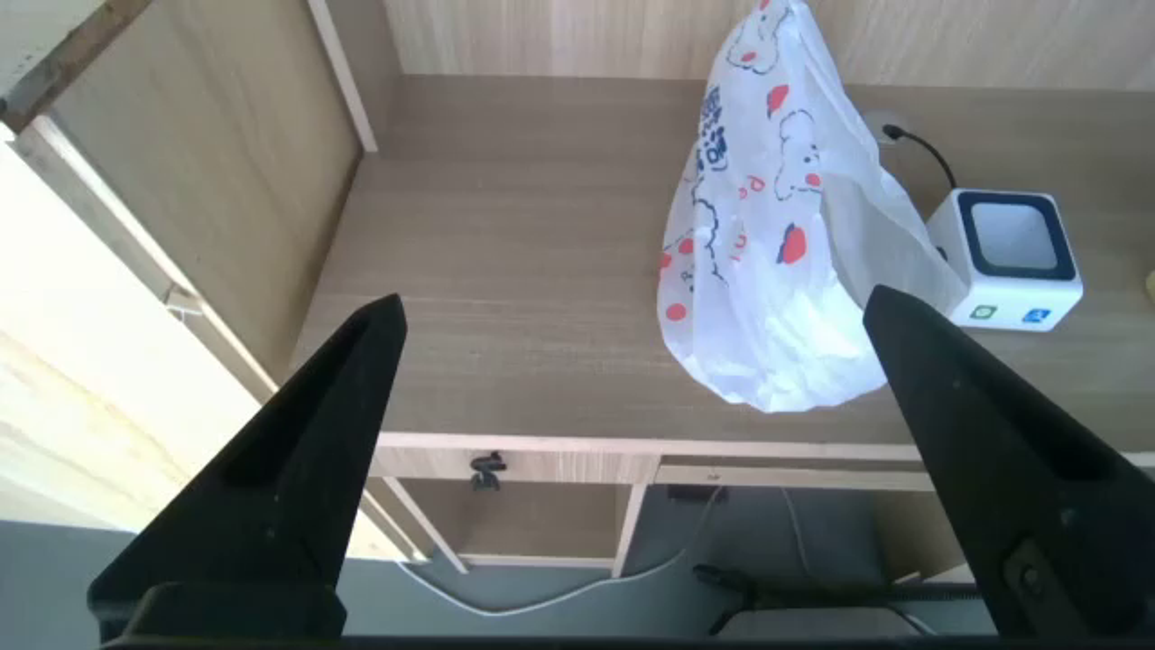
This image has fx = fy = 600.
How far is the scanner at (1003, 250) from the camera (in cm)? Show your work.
Actual size ≈ 12.7 cm
Edge pixels: (989, 192), (1025, 332)
Size in the image = √((1025 − 989)² + (332 − 192)²) = 145 px
Distance = focal length × actual size / size in the image = 600 × 12.7 / 145 = 52.6 cm
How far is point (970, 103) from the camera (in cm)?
71.2
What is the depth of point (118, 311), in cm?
41.6
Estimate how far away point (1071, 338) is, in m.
0.53
